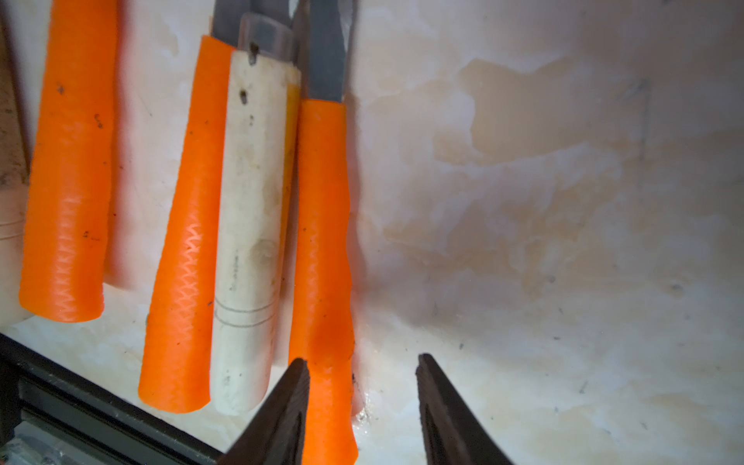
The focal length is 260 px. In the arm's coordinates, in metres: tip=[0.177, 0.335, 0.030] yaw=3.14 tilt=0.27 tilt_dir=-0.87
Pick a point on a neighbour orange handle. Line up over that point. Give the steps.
Neighbour orange handle: at (174, 378)
Going straight down, the gripper lands at: (373, 336)
Gap right in the image: about -0.082 m
Gap up in the image: about -0.014 m
Image right, in the arm's axes = (cos(yaw), sin(yaw)) = (cos(3.14), sin(3.14)) = (-1.000, 0.002)
Image up, in the arm's axes = (-sin(yaw), cos(yaw)) = (-0.002, -1.000)
Move = gap right * image right + gap up * image up = -0.082 * (-1.000, 0.002) + (-0.014) * (-0.002, -1.000) = (0.082, 0.014) m
New position = tip + move = (0.177, 0.335) + (0.082, 0.014) = (0.259, 0.349) m
Length of the move = sqrt(0.082^2 + 0.014^2) = 0.083 m
Lined up to begin with (within 0.02 m)? 0.083 >= 0.02, so no
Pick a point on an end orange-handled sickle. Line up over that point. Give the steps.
End orange-handled sickle: at (321, 341)
Going straight down, the gripper lands at: (373, 336)
Gap right in the image: about -0.019 m
Gap up in the image: about 0.007 m
Image right, in the arm's axes = (cos(yaw), sin(yaw)) = (cos(3.14), sin(3.14)) = (-1.000, 0.002)
Image up, in the arm's axes = (-sin(yaw), cos(yaw)) = (-0.002, -1.000)
Move = gap right * image right + gap up * image up = -0.019 * (-1.000, 0.002) + 0.007 * (-0.002, -1.000) = (0.019, -0.007) m
New position = tip + move = (0.177, 0.335) + (0.019, -0.007) = (0.196, 0.328) m
Length of the move = sqrt(0.019^2 + (-0.007)^2) = 0.02025 m
Lined up to begin with (within 0.02 m)? 0.02025 >= 0.02, so no
